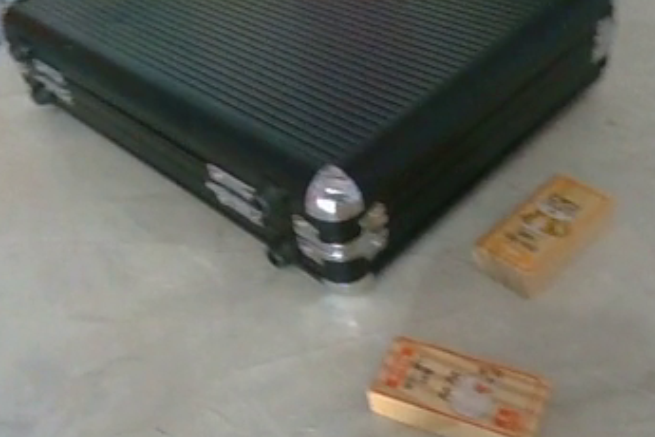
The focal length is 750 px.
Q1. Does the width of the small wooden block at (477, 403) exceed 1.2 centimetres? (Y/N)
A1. Y.

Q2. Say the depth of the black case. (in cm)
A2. The depth is 33.6 centimetres.

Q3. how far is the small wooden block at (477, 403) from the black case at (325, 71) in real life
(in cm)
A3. 16.0 centimetres

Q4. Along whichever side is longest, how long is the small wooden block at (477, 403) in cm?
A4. Estimated 5.8 centimetres.

